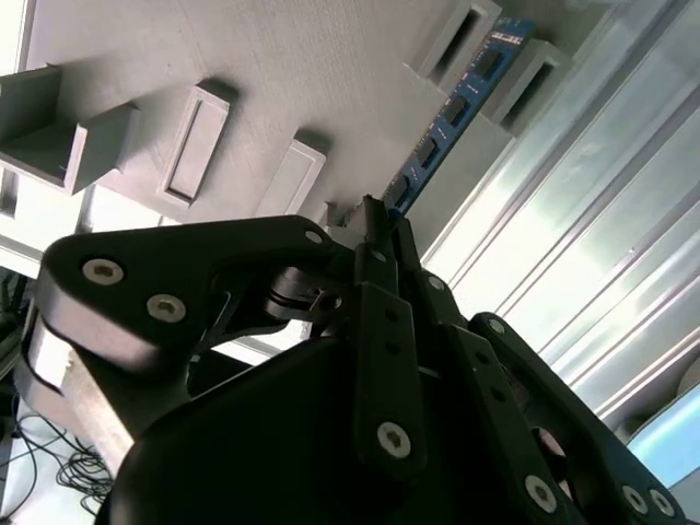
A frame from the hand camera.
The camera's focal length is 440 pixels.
[INFO] the spot at pixel 567,448 observed depth: 9.7 centimeters
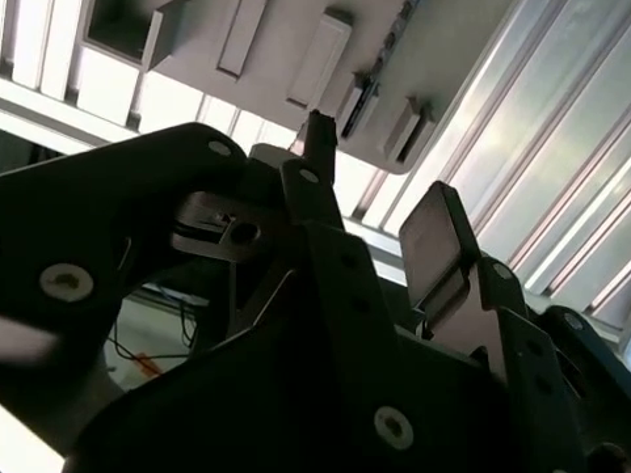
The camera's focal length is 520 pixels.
[INFO] the holder seen at 244,24 observed depth: 27.8 centimeters
